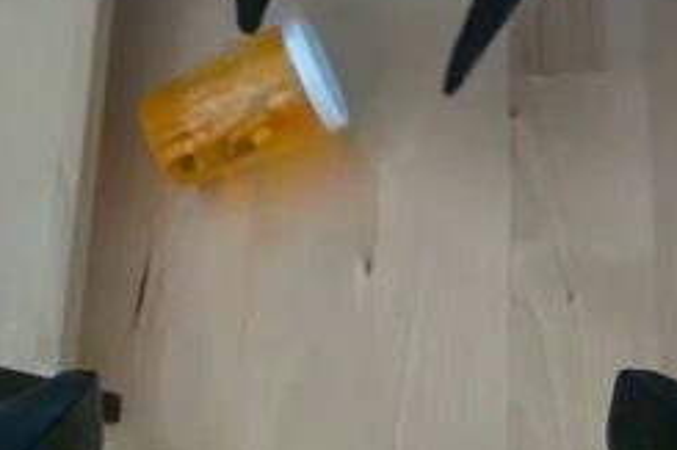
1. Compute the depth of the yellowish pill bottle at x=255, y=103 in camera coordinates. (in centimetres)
31.4 cm.
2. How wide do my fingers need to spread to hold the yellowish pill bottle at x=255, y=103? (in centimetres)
4.1 cm.
